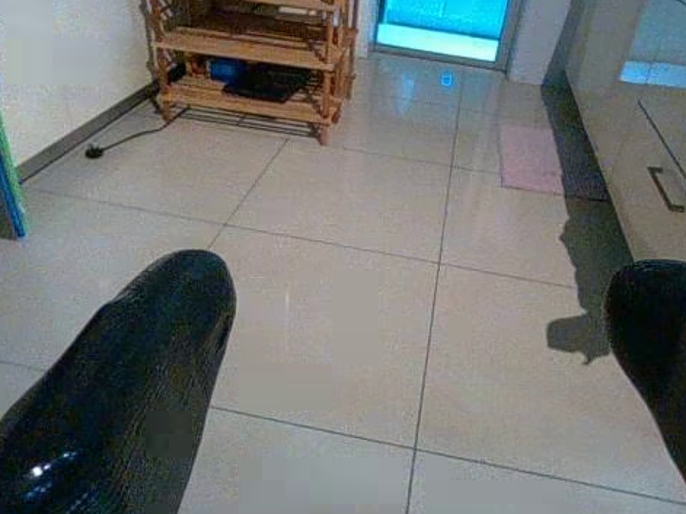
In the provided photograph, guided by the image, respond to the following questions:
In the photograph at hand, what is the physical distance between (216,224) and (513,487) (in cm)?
83.6

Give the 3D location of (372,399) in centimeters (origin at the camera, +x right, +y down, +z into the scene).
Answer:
(4.9, 23.5, 99.0)

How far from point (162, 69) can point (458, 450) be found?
1.333 metres

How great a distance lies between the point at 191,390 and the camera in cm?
8.3

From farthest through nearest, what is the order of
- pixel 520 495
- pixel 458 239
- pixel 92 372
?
pixel 458 239 → pixel 520 495 → pixel 92 372

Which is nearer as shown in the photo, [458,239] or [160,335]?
[160,335]

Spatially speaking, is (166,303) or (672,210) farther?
(672,210)

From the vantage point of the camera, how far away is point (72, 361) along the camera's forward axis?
7.0 cm

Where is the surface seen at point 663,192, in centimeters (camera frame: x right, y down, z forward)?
(59.3, -11.8, 106.6)

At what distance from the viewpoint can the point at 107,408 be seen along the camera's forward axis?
6.5cm

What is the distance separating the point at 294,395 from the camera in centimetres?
98.9

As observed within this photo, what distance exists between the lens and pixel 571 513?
84.8 cm

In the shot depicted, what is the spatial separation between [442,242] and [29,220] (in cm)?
91.5

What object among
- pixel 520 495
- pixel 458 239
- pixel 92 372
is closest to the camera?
pixel 92 372

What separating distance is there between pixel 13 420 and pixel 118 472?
0.012 metres

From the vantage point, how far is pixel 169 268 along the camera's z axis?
95mm

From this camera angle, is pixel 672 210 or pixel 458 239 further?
pixel 458 239

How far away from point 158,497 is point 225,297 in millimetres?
36

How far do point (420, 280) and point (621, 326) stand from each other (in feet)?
3.811

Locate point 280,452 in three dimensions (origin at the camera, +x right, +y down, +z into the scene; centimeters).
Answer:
(-9.2, 29.1, 90.4)

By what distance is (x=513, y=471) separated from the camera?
89.8 cm

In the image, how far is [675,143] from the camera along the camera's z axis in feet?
3.629

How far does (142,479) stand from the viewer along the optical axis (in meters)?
0.069
